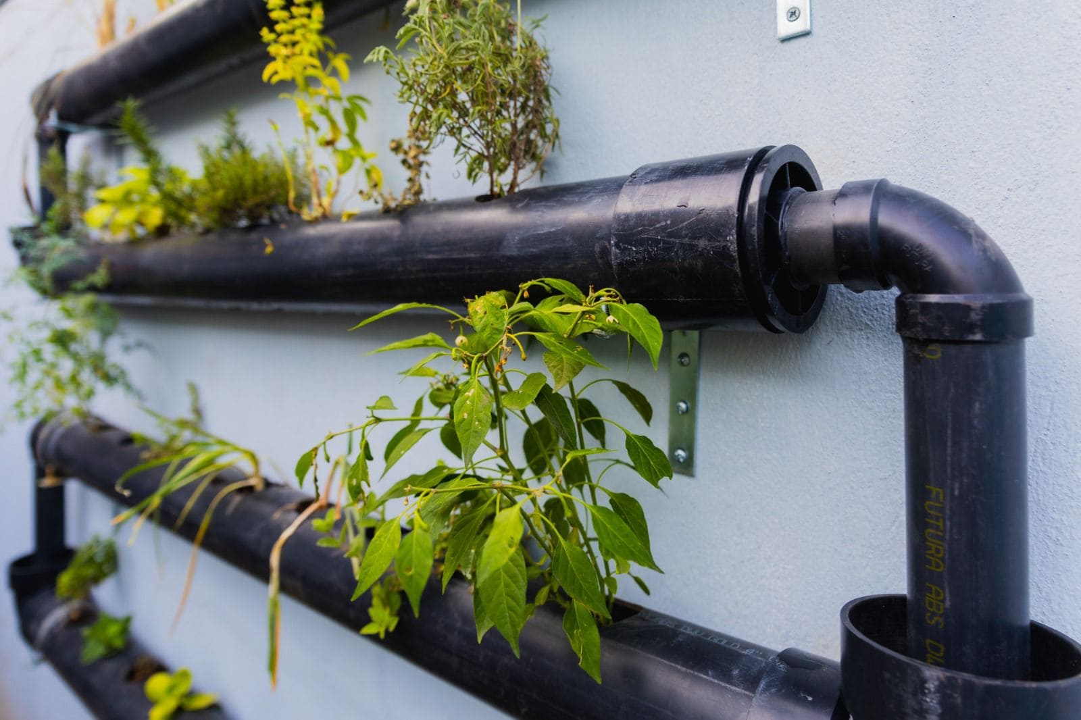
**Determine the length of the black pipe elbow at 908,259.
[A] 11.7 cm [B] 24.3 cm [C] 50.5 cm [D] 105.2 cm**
A

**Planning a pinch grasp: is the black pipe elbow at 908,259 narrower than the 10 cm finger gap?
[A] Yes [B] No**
A

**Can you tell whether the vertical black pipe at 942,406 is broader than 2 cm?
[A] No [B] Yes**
B

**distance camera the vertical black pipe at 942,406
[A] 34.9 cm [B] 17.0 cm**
A

